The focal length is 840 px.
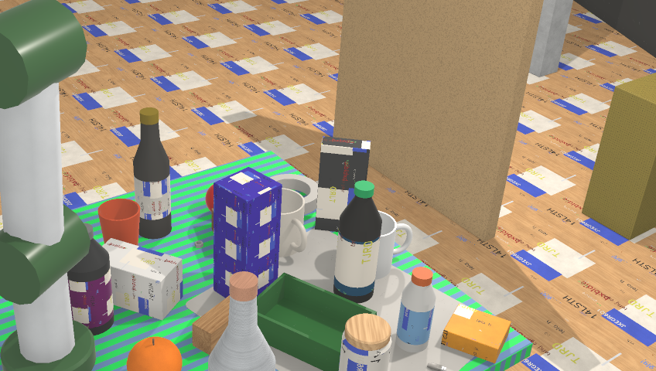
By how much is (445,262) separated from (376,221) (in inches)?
61.43

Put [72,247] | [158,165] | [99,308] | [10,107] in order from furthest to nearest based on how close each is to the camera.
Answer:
[158,165], [99,308], [72,247], [10,107]

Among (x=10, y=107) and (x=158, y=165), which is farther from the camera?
(x=158, y=165)

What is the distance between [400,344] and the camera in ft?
4.134

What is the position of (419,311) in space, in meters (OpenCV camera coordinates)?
(0.132, 0.181, 1.215)

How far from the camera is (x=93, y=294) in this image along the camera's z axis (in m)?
1.203

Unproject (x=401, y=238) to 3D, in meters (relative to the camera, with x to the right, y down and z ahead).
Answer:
(0.252, 0.182, 2.900)

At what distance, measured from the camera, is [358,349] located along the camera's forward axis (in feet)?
3.589

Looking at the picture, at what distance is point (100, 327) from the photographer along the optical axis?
1239 mm

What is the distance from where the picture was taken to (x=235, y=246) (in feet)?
4.153

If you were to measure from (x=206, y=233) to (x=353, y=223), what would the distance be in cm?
32.9

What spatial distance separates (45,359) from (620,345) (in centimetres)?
186.0

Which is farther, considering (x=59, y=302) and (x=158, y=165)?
(x=158, y=165)

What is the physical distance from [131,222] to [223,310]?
0.716 feet

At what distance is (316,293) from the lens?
130.0cm

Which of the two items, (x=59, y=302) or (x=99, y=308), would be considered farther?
(x=99, y=308)

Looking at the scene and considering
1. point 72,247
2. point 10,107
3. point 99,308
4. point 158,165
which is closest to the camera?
point 10,107

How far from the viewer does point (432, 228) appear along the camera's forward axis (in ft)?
9.737

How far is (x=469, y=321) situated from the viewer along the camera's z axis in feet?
4.205

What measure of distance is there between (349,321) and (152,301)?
0.328 meters

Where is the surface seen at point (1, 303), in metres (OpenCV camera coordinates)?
(-0.500, 0.180, 1.287)

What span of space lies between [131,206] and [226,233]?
7.77 inches

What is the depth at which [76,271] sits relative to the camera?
1178 mm
